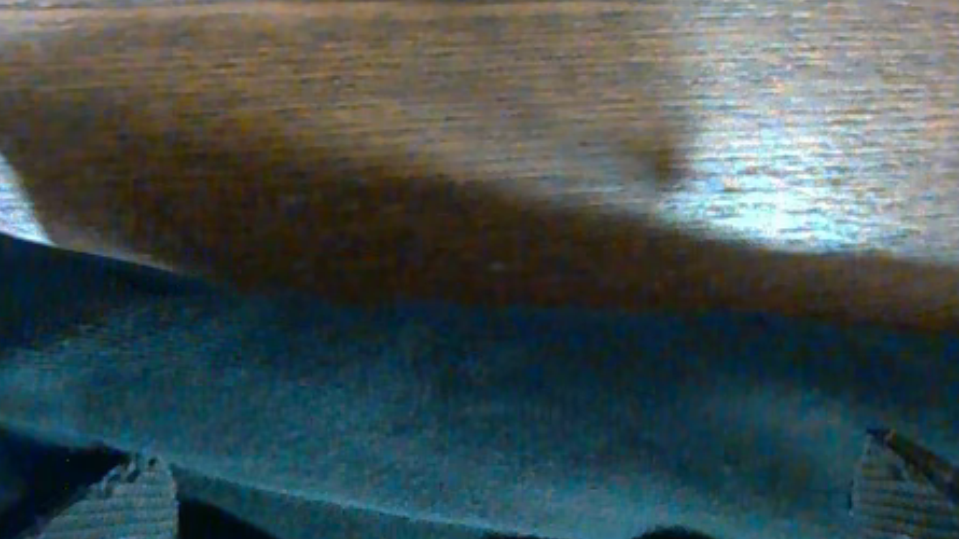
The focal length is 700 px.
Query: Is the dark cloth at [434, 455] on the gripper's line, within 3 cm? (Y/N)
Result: Y
